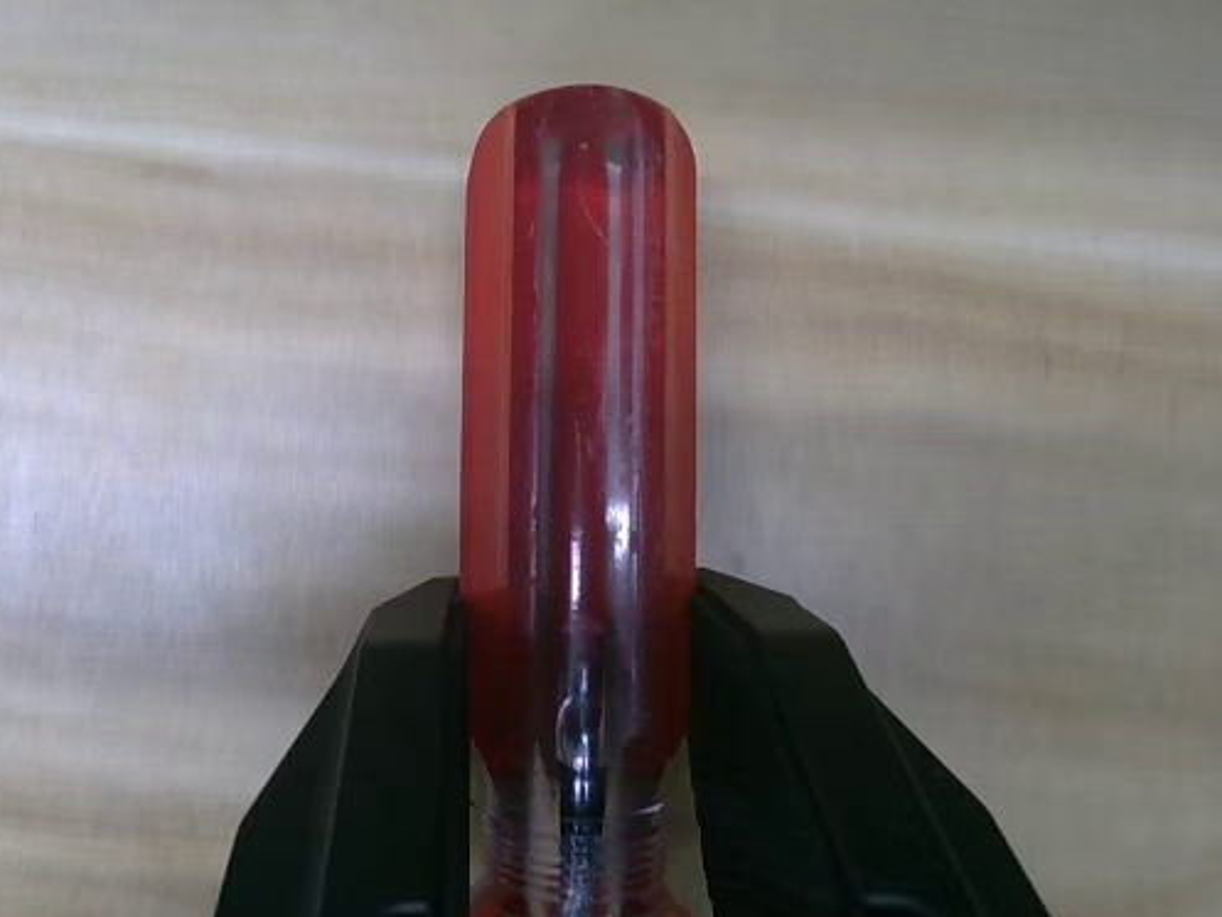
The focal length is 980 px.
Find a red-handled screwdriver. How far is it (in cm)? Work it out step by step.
Position in the image: (571, 564)
Opposite edges: (461, 569), (695, 573)
Size in pixels = √((695 - 461)² + (573 - 569)²) = 234 px
Physical size ≈ 2.2 cm
Depth = focal length × physical size / size in pixels = 980 × 2.2 / 234 = 9.2 cm
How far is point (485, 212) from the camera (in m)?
0.097
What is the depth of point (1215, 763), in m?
0.108
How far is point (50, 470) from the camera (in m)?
0.113
